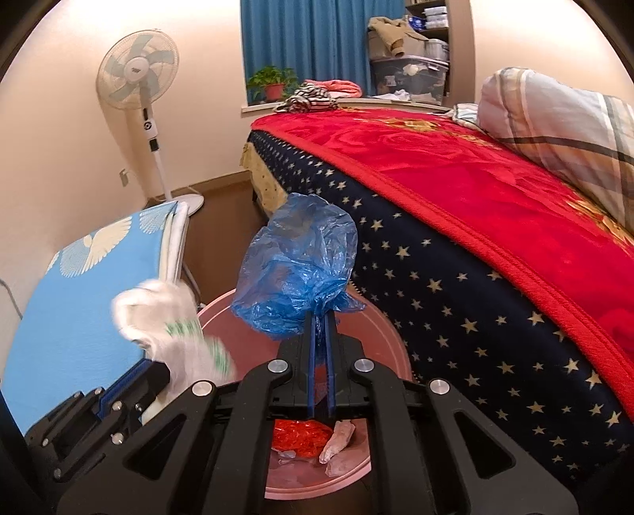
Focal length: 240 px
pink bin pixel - <382, 329>
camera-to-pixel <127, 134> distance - 97.7 cm
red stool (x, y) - Not in the image
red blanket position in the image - <476, 186>
